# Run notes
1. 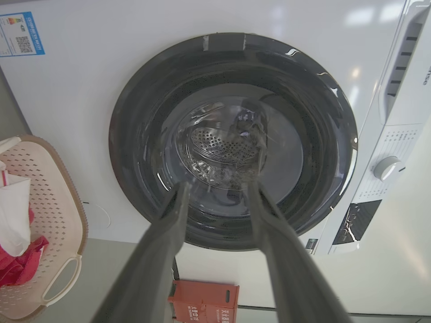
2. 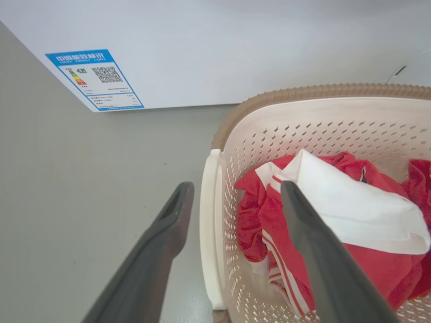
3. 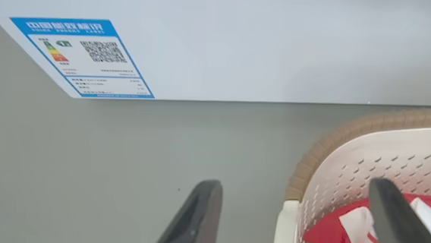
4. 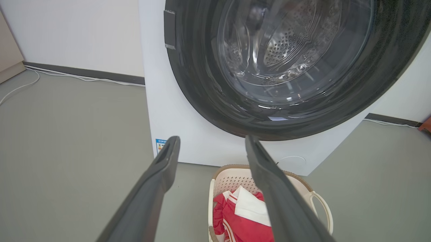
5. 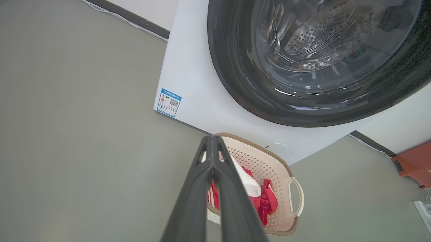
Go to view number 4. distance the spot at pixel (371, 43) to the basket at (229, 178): 46.2 cm.
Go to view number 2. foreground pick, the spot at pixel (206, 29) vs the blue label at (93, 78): The spot at pixel (206, 29).
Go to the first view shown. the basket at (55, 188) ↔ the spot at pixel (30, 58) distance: 25.8 cm.
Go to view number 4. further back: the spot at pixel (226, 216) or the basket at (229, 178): The basket at (229, 178).
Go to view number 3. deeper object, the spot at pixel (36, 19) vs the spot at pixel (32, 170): The spot at pixel (32, 170).
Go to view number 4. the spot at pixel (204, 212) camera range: 49.3 cm.
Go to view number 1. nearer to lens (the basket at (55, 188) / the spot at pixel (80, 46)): The spot at pixel (80, 46).
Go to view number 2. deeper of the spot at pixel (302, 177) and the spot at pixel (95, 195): The spot at pixel (95, 195).
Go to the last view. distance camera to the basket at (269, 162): 52.9 cm.
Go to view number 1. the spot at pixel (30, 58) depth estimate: 40.3 cm.
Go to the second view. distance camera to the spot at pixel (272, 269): 26.6 cm.
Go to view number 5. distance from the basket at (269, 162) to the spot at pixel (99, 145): 51.4 cm.
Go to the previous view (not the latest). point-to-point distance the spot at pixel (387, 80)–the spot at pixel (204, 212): 57.1 cm.
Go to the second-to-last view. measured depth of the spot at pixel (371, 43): 32.4 cm.
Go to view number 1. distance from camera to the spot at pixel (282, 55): 33.3 cm.
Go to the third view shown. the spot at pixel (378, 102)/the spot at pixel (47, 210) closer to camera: The spot at pixel (378, 102).
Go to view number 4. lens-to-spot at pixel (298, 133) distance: 43.6 cm.
